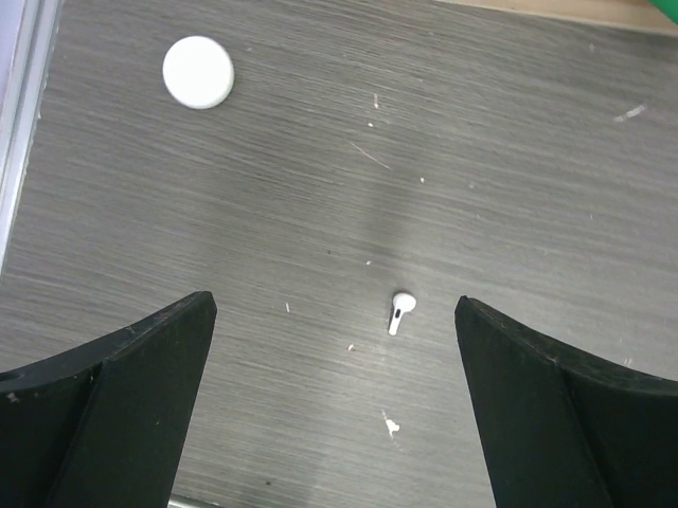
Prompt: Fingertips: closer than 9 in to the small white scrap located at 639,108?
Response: No

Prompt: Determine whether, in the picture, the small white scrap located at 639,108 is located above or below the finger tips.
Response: Above

